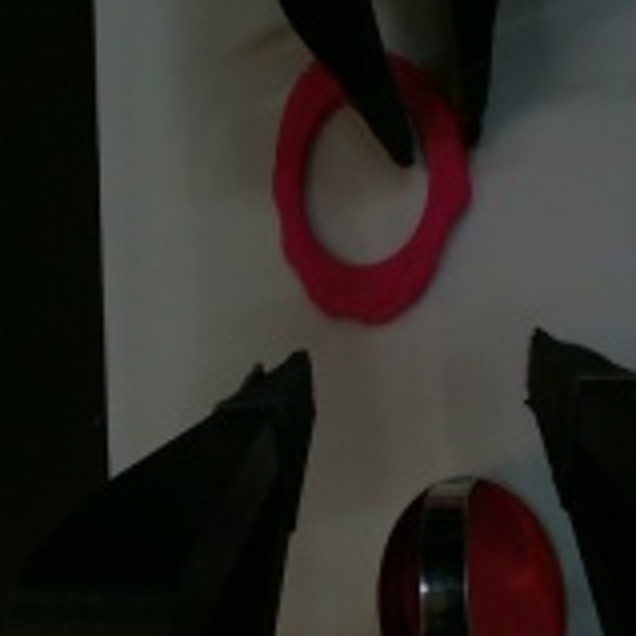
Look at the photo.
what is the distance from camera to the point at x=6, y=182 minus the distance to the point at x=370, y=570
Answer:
approximately 88 millimeters
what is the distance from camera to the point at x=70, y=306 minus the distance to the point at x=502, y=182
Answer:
approximately 59 millimeters
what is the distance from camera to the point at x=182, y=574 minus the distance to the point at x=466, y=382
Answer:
approximately -130 millimeters
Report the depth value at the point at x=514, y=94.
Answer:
approximately 215 millimeters
